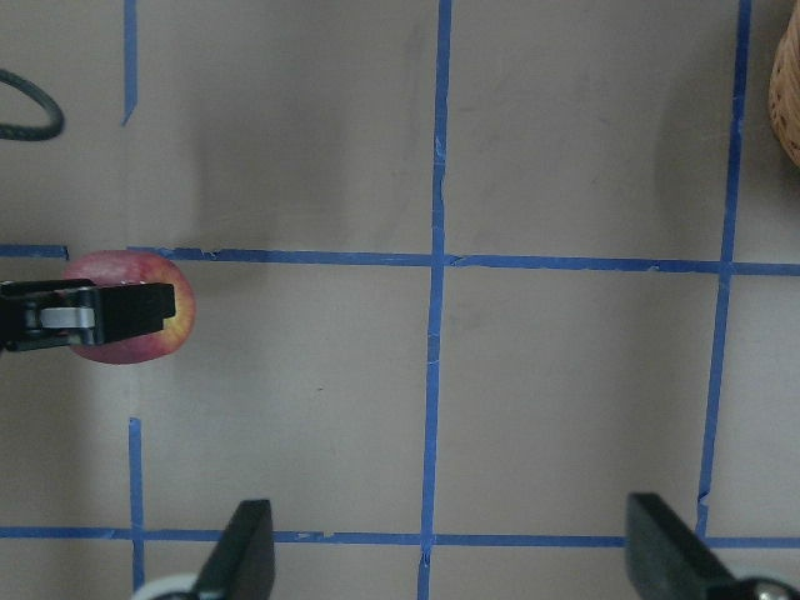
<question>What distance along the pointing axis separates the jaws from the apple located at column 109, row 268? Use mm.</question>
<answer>The fingertips would come level with the apple located at column 109, row 268 after a forward move of 226 mm.</answer>
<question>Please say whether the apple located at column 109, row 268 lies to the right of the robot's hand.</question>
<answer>No</answer>
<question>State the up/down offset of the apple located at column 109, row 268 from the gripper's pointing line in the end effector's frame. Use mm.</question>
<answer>The up/down move of the end effector in its own frame that lines it up with the apple located at column 109, row 268 is 54 mm up.</answer>
